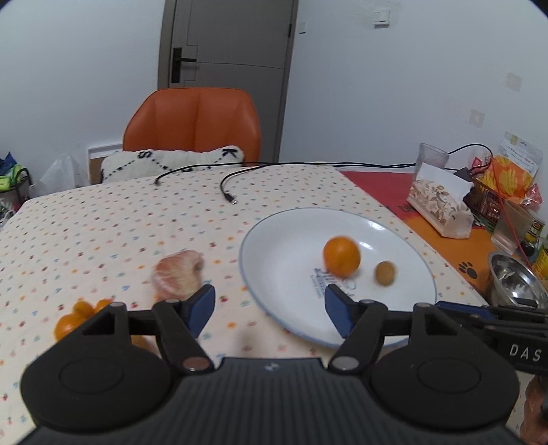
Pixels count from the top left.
the spot at [293, 164]/the spot at [271, 79] farther from lens	the spot at [271, 79]
depth gap the spot at [319, 61] vs the spot at [81, 197]	2.9 ft
the spot at [313, 110] z-depth	4.6 ft
the spot at [334, 154] z-depth	4.3 ft
direct distance the spot at [271, 79]–the spot at [334, 154]	2.5 ft
the spot at [196, 138] z-depth	2.7 ft
